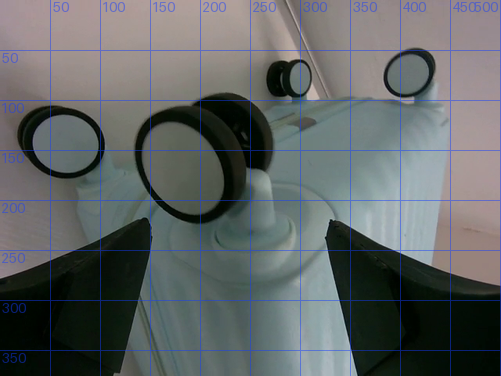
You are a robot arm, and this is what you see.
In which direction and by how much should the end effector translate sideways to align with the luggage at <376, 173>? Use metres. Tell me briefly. That's 0.104 metres right.
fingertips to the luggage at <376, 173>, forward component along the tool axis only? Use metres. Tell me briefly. Roughly 0.080 metres.
